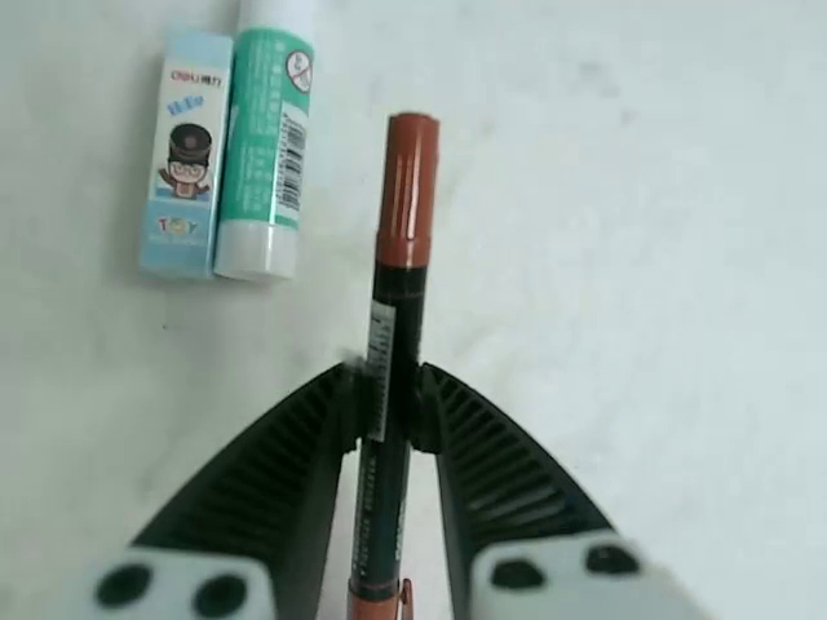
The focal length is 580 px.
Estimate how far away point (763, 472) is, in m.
0.194
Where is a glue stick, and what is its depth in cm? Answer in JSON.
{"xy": [266, 155], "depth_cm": 14.4}
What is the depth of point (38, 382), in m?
0.149
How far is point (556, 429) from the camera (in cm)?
18.3
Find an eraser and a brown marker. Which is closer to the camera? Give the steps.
Eraser: at (188, 155), depth: about 14.3 cm
Brown marker: at (406, 220), depth: about 12.3 cm
Depths: 12.3 < 14.3
Answer: brown marker
